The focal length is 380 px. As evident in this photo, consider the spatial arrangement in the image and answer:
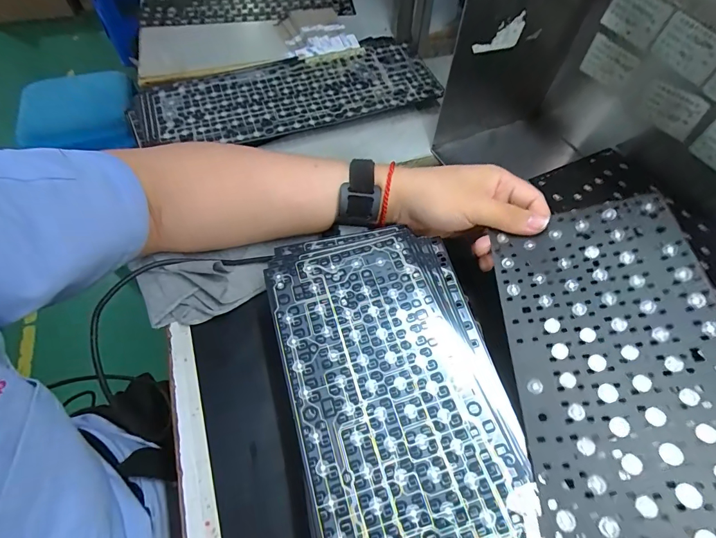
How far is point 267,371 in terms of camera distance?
1.059 feet

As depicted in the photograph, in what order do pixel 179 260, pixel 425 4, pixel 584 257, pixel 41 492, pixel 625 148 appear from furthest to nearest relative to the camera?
1. pixel 425 4
2. pixel 625 148
3. pixel 179 260
4. pixel 584 257
5. pixel 41 492

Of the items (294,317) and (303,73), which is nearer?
(294,317)

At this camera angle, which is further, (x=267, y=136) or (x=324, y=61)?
(x=324, y=61)

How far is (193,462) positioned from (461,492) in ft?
0.632

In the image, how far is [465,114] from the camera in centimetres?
45.1

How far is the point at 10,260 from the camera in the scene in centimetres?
21.6

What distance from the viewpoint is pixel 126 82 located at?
982 mm

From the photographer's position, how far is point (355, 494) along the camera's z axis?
0.223 meters

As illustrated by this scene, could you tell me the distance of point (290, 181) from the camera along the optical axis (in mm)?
322

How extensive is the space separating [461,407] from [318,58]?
1.518ft

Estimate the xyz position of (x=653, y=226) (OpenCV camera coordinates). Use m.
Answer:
(0.208, -0.030, 0.266)

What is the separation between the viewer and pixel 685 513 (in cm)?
18.1

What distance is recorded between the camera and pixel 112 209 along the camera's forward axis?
0.279m

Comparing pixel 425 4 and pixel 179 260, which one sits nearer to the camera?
pixel 179 260

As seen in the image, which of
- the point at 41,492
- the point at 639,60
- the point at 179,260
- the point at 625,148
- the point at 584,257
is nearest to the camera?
the point at 41,492

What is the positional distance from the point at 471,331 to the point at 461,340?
0.037 ft

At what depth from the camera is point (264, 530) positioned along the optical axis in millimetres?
261

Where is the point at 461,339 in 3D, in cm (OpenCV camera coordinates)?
(7.4, 5.0, 27.0)

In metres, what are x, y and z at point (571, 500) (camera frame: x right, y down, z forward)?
(0.113, 0.123, 0.201)

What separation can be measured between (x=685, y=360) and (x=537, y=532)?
0.425 feet

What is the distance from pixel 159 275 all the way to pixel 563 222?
358mm

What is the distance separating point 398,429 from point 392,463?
0.020 m
